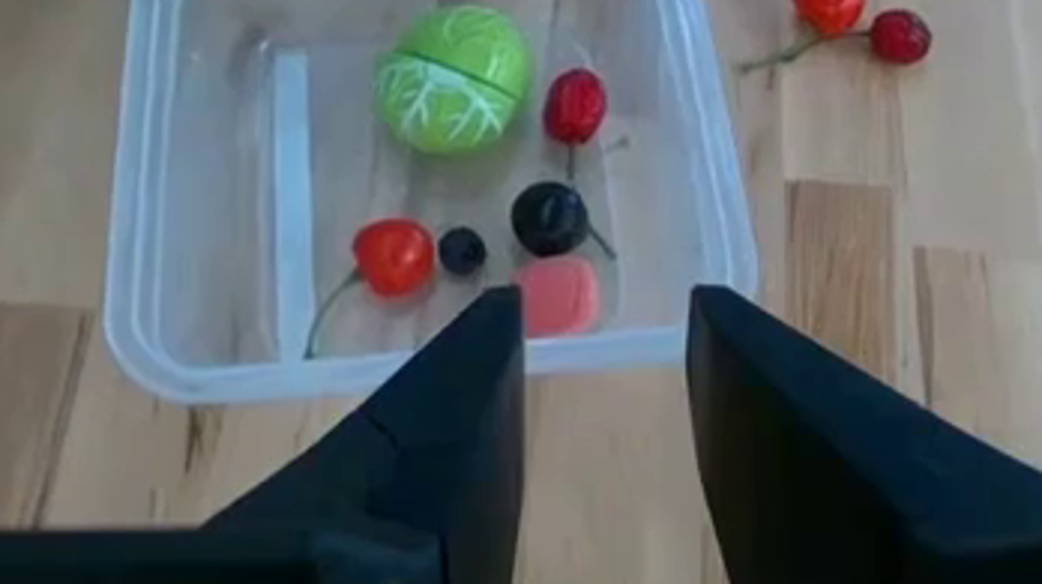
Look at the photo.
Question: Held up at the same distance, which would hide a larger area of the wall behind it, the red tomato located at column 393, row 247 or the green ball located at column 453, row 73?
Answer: the green ball

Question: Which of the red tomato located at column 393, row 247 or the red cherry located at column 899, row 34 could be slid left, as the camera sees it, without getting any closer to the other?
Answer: the red tomato

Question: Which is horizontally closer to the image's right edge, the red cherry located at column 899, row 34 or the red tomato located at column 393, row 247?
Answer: the red cherry

